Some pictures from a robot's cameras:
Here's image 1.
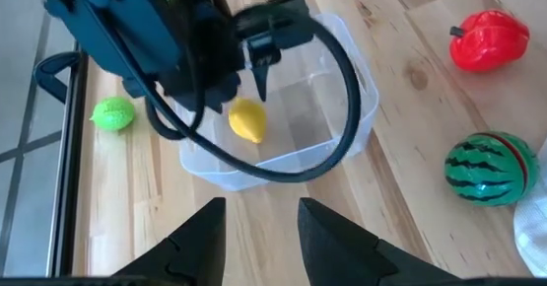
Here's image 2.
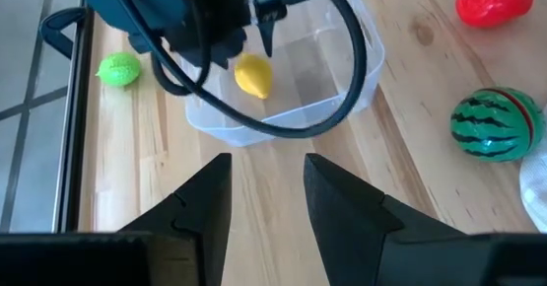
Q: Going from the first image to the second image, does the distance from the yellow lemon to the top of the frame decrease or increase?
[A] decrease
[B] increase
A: A
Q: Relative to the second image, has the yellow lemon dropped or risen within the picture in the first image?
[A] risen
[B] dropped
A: B
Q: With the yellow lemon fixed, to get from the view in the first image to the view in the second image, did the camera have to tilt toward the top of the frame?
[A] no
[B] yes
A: A
